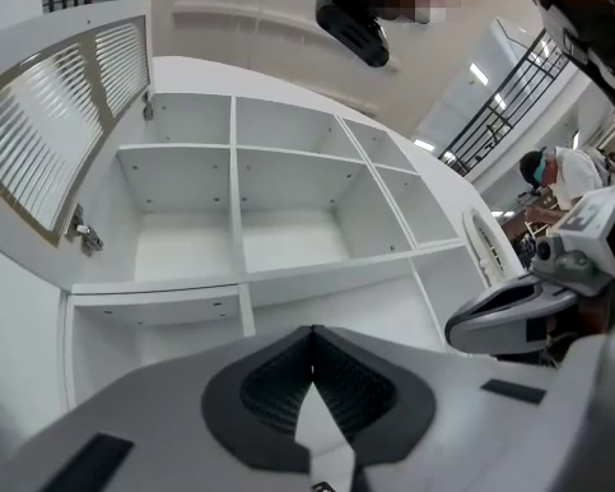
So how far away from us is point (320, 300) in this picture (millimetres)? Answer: 575 millimetres
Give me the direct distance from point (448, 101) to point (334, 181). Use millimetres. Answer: 5903 millimetres
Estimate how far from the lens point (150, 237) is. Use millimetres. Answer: 467 millimetres
